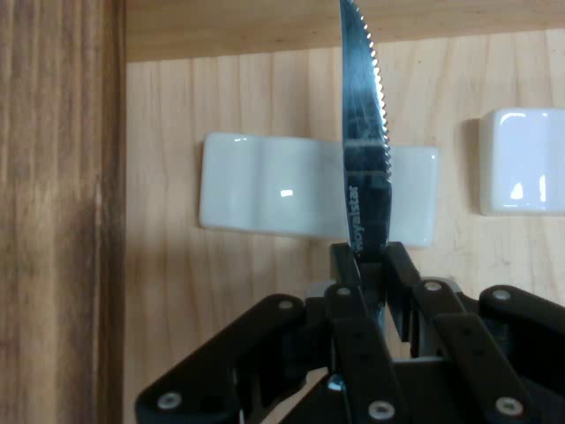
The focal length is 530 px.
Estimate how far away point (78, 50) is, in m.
0.155
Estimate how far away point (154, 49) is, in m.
0.251
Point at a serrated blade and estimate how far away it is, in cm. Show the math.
Position in the image: (365, 140)
Opposite edges: (343, 131), (386, 129)
Size in pixels = sqrt((386 - 343)^2 + (131 - 129)^2) = 43 px
True size: about 1.4 cm
Depth = focal length * true size / size in pixels = 530 * 1.4 / 43 = 17.3 cm
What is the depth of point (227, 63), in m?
0.260
